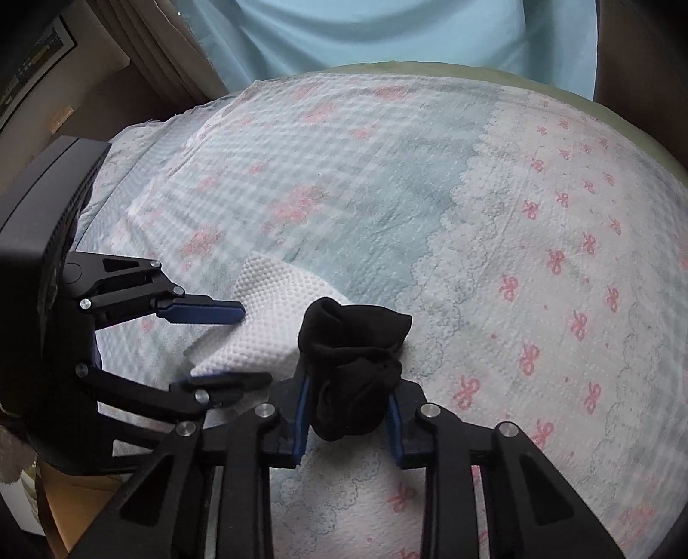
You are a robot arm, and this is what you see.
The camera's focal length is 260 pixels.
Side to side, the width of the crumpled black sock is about 1.6 in.
